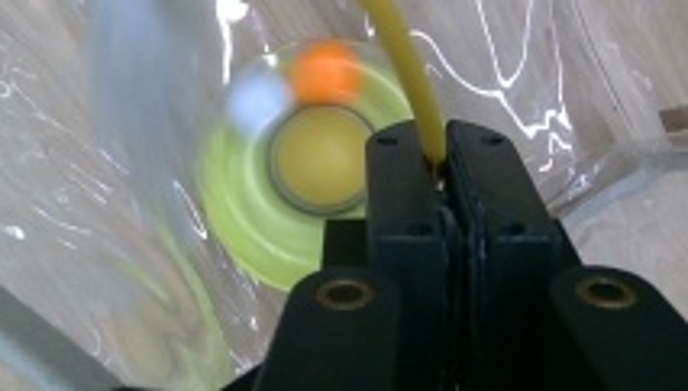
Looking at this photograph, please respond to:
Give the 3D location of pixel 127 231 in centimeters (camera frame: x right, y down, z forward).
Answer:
(-8.6, 1.4, 28.6)

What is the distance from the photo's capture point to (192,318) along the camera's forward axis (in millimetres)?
291

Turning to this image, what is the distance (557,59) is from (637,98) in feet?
0.14

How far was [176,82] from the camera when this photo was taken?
28.5 cm

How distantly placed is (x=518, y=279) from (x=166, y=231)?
22.6cm

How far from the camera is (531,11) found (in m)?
0.30

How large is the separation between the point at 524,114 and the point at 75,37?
190 millimetres

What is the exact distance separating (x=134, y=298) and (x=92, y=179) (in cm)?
5.0

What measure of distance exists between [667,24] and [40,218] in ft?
0.93

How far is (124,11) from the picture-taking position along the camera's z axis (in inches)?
11.10

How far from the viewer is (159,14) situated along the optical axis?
0.28 meters

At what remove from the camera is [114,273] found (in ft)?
0.94

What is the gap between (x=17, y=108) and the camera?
28.0 cm

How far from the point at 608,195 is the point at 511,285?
0.800 feet

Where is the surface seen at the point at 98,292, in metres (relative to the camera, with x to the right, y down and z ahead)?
(-0.097, 0.038, 0.286)

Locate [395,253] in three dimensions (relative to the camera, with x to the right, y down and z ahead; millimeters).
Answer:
(6, 7, 82)

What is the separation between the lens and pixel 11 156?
0.919ft

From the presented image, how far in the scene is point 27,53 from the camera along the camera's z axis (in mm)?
279
